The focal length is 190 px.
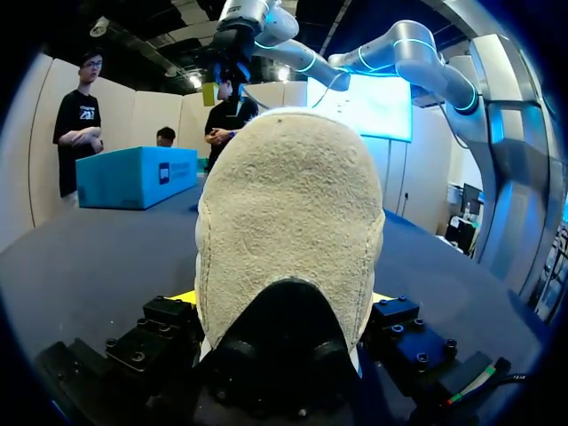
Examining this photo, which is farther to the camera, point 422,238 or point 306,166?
point 422,238

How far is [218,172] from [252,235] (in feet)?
0.089

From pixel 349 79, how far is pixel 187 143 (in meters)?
2.443

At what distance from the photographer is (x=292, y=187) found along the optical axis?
0.064m

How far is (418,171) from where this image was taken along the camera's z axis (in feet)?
6.466

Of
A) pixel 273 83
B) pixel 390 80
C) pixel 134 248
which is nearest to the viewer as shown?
pixel 134 248

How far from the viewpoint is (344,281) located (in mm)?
64

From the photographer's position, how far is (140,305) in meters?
0.107

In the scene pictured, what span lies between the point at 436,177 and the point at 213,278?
2921mm

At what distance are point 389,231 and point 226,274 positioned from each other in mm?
356

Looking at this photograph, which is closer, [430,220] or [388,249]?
[388,249]

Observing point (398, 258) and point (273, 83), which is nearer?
point (398, 258)

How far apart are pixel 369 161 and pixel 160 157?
1.569ft

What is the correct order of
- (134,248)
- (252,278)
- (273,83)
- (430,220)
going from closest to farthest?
1. (252,278)
2. (134,248)
3. (273,83)
4. (430,220)

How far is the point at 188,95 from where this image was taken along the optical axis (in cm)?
211.2

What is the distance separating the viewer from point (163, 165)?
1.319ft

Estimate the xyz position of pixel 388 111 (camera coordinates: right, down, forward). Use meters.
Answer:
(0.914, -0.915, 1.245)

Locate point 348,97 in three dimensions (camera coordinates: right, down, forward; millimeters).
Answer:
(617, -1126, 1422)

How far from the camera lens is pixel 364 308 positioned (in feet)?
0.219

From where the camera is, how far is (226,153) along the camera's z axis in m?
0.067

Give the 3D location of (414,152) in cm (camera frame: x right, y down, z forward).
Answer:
(174.0, -85.4, 191.0)

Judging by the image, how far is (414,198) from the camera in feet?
6.814
